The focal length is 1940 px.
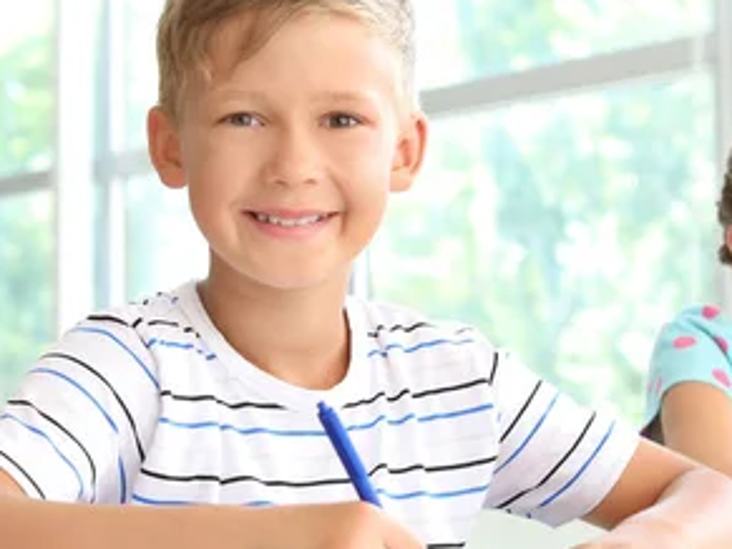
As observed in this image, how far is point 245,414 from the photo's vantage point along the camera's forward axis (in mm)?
1508

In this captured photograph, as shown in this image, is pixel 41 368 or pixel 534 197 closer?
pixel 41 368

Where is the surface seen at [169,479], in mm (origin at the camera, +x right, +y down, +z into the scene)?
(-149, 156, 1470)

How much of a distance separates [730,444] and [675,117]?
1749mm

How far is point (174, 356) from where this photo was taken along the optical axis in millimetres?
1494

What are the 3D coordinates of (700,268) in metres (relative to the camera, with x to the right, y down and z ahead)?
(0.59, -0.01, 3.44)

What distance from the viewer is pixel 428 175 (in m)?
4.18

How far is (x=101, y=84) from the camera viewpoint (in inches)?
223

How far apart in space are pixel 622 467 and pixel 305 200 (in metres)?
0.34

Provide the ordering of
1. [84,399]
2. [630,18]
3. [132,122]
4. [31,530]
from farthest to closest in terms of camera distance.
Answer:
1. [132,122]
2. [630,18]
3. [84,399]
4. [31,530]

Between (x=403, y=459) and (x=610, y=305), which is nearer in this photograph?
(x=403, y=459)

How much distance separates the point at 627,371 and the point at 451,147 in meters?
0.70

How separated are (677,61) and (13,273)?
322cm

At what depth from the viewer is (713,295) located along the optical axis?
10.9 ft

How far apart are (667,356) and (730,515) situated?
2.01 feet

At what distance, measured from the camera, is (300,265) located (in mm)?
1498

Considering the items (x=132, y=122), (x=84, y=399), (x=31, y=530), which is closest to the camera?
(x=31, y=530)

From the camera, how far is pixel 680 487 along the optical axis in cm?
145

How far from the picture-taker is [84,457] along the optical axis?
4.52ft

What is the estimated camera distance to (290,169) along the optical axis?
1.49 m

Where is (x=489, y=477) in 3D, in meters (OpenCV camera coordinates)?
(0.10, 0.17, 1.60)

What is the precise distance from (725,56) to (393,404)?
1.91 meters

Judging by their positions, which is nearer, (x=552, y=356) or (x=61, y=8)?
(x=552, y=356)
